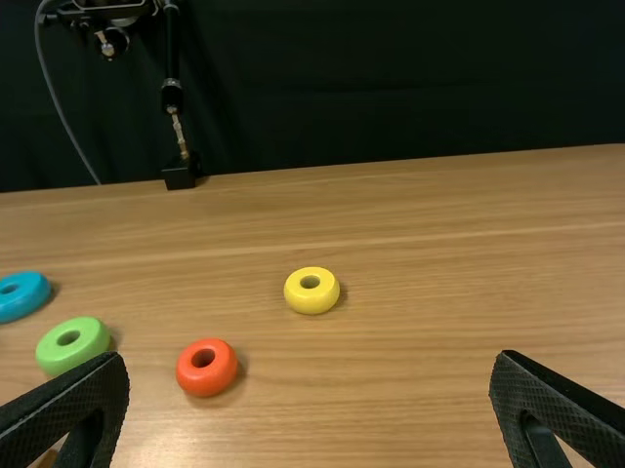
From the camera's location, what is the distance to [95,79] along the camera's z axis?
65.0 cm

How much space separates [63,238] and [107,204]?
0.311ft

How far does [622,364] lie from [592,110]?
55.9cm

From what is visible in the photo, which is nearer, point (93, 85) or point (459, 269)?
point (459, 269)

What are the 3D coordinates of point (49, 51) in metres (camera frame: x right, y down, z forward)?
(-0.430, -0.310, 0.627)

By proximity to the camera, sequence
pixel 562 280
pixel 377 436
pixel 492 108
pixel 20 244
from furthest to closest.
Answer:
1. pixel 492 108
2. pixel 20 244
3. pixel 562 280
4. pixel 377 436

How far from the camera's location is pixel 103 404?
0.09 metres

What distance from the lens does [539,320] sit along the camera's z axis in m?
0.30

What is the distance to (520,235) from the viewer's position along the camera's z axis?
1.302ft

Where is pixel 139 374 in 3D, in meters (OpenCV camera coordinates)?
(-0.129, 0.108, 0.291)

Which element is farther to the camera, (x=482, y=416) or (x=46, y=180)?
(x=46, y=180)

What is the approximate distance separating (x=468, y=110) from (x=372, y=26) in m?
0.22

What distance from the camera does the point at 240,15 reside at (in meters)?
0.60

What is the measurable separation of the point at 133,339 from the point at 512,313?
1.040ft

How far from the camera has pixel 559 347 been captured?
0.895 ft

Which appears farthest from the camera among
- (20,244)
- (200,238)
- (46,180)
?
(46,180)

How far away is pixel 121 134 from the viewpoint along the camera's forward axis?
699mm

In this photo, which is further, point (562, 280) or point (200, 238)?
point (200, 238)

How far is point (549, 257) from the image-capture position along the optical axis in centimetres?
36.0

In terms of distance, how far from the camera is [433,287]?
343mm

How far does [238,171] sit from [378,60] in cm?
32.0

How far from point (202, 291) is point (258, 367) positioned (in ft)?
0.38

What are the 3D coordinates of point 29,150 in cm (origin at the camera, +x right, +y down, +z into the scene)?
(-53.4, -16.5, 72.3)
